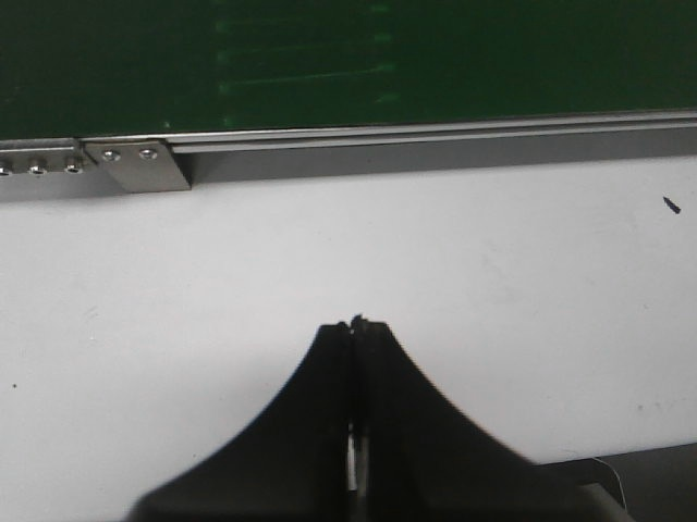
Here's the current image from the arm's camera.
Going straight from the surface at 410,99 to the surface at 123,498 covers 23.9 centimetres.
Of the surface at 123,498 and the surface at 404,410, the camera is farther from the surface at 123,498.
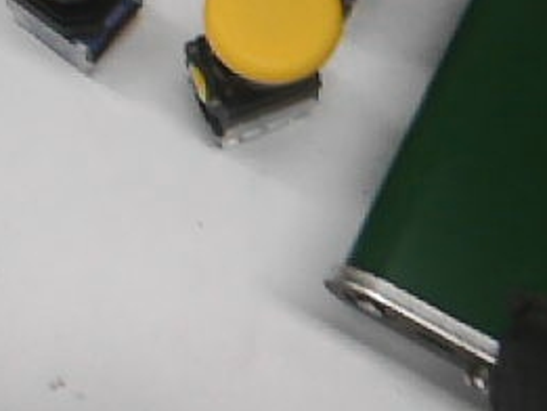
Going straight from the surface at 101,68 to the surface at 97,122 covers 2.0 centimetres.
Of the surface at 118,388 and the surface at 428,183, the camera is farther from the surface at 118,388.
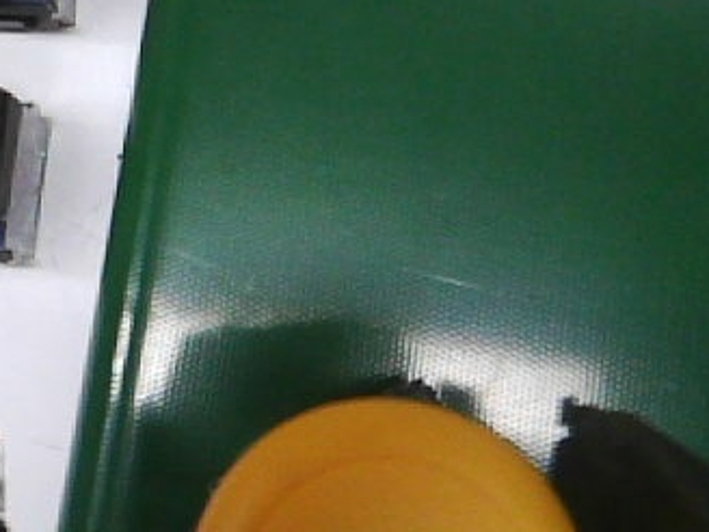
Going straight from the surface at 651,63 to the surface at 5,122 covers 12.7 centimetres.
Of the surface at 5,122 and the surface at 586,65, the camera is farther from the surface at 5,122.
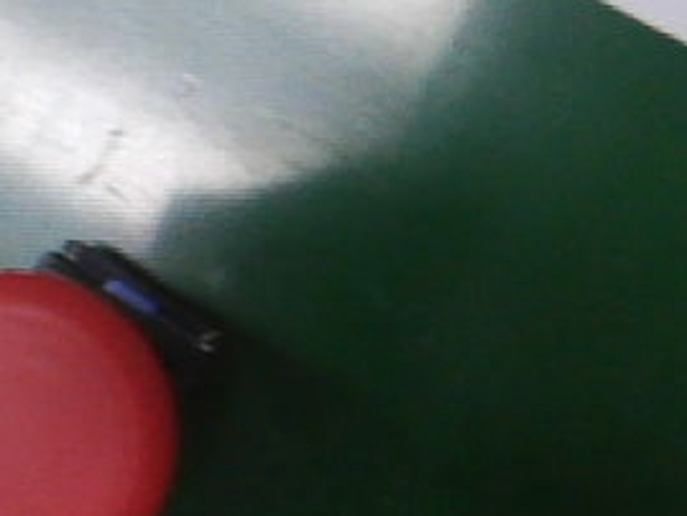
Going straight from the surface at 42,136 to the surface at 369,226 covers 5.8 centimetres.
